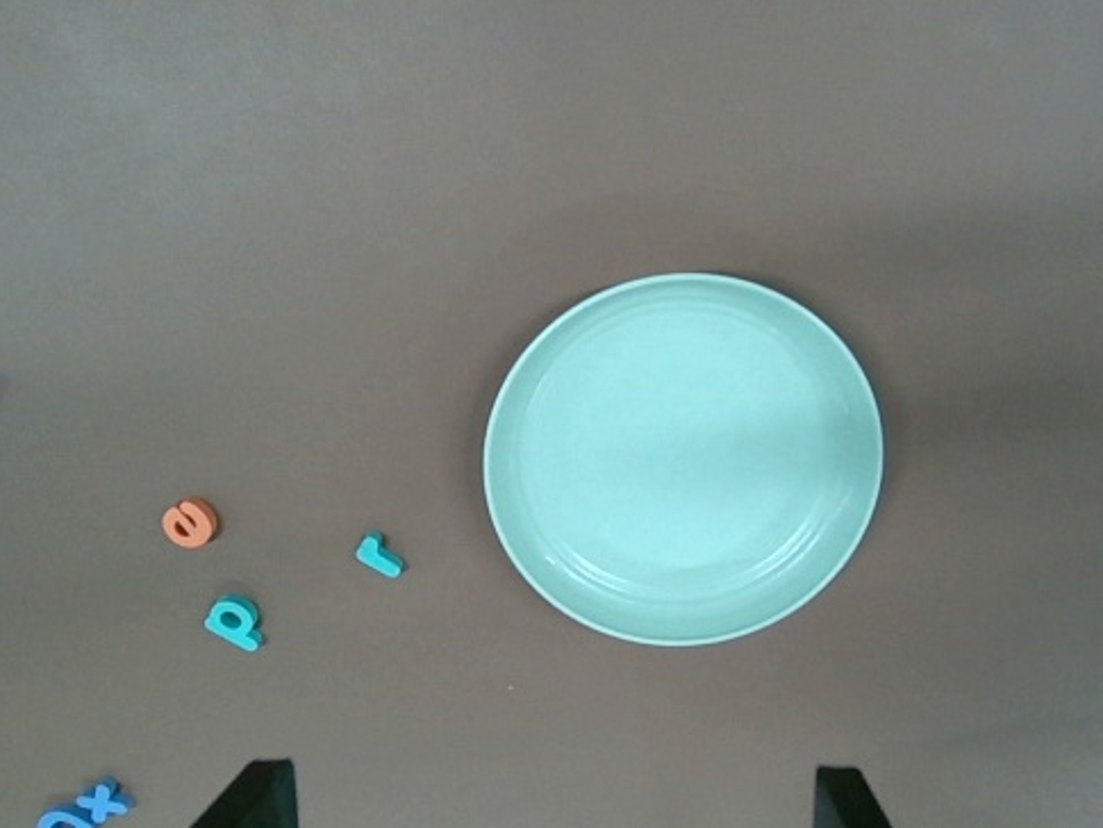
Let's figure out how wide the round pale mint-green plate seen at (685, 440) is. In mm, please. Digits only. 197
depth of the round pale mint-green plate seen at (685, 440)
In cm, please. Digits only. 45.6
